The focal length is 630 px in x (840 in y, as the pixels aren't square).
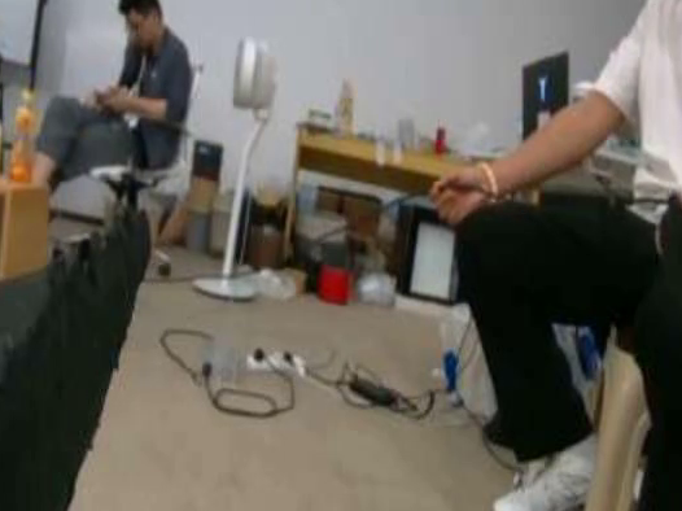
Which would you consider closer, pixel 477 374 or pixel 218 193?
pixel 477 374

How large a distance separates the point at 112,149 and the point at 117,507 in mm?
1995

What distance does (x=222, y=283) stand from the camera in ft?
10.10

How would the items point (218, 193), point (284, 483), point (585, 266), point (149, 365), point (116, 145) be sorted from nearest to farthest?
point (585, 266) < point (284, 483) < point (149, 365) < point (116, 145) < point (218, 193)

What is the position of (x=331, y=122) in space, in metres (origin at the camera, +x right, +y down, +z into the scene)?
(-0.044, -0.621, 3.813)

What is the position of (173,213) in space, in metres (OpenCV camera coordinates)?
(-1.033, -0.209, 3.943)

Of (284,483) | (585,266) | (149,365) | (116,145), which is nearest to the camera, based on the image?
(585,266)

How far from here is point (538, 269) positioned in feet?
3.74

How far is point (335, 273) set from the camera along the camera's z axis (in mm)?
3413

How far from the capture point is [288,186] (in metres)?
4.25

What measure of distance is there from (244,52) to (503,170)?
6.493 feet

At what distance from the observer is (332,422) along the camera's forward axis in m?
1.90

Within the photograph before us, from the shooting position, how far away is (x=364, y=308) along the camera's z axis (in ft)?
11.39

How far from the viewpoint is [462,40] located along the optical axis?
14.940ft

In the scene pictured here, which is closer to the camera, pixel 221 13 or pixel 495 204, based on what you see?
pixel 495 204

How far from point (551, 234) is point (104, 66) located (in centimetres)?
385.5

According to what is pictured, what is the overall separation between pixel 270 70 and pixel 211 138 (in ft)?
4.83

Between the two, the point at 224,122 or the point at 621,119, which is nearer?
the point at 621,119

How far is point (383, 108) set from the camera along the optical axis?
14.815ft

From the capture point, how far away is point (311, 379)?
2.20 metres

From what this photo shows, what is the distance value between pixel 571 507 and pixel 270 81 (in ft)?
7.47

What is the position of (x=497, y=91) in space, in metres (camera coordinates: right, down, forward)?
(1.182, -0.931, 4.603)

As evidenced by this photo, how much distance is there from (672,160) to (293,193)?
2790 mm
